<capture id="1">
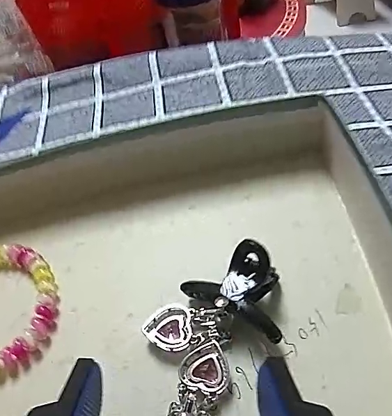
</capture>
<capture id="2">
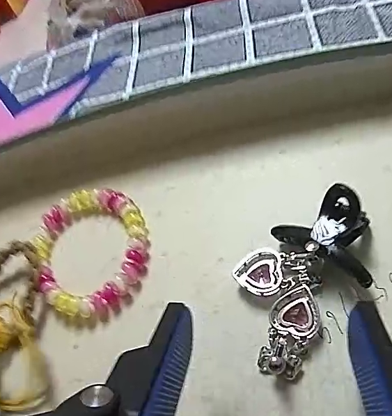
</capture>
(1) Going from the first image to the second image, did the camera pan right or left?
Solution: left
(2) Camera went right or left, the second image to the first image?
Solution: right
